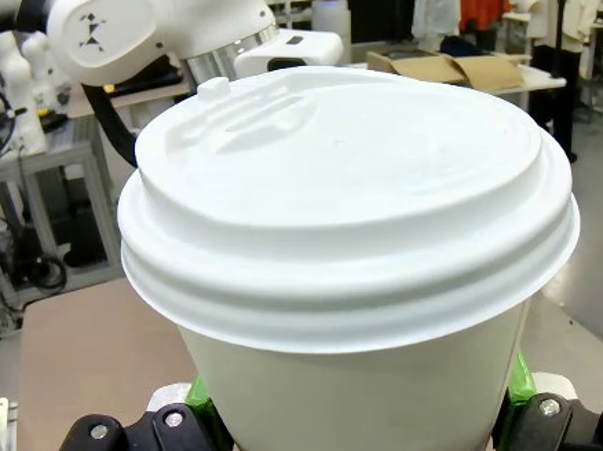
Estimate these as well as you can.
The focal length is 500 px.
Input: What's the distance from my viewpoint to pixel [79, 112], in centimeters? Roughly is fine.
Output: About 177 cm from the camera.
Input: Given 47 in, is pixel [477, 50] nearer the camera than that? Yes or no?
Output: No
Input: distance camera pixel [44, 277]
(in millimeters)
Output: It's roughly 2240 mm from the lens.
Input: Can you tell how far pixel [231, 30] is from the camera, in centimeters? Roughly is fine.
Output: Maybe 35 cm.
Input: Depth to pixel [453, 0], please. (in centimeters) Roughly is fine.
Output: About 316 cm.
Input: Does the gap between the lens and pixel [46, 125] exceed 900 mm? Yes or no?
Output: Yes
